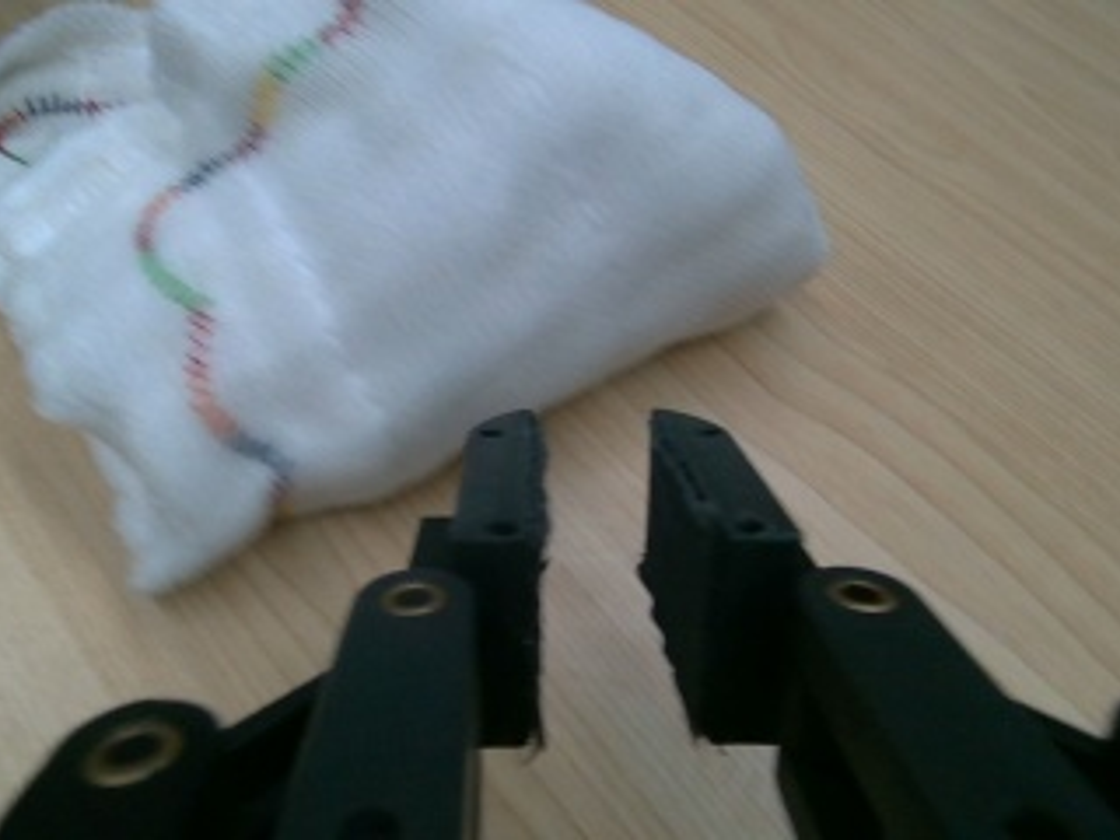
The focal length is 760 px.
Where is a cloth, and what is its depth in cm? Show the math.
Pixel: (460, 229)
Edges: (16, 342), (668, 52)
Size in pixels = √((668 - 16)² + (342 - 52)²) = 714 px
True size ≈ 13.9 cm
Depth = focal length · true size / size in pixels = 760 · 13.9 / 714 = 14.8 cm
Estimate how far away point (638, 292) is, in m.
0.156
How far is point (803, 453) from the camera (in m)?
0.175
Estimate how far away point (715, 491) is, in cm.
8.2
